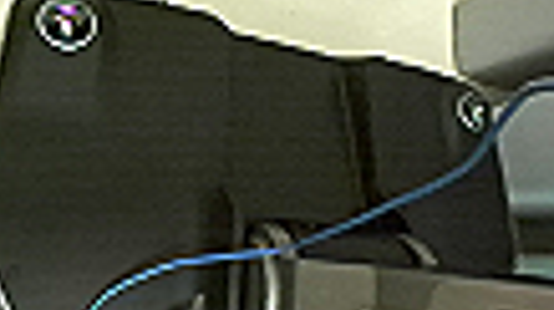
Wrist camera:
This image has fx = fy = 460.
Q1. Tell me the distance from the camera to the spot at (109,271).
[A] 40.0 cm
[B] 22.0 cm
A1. A

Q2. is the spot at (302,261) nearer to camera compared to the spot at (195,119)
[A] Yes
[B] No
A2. A

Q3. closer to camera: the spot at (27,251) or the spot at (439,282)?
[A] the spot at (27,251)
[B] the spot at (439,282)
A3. B

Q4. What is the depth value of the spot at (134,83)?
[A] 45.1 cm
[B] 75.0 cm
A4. A

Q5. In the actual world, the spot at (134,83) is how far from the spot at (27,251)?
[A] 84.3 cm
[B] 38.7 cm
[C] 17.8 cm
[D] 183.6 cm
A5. C

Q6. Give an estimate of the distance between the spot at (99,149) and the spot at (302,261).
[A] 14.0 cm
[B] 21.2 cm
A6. B

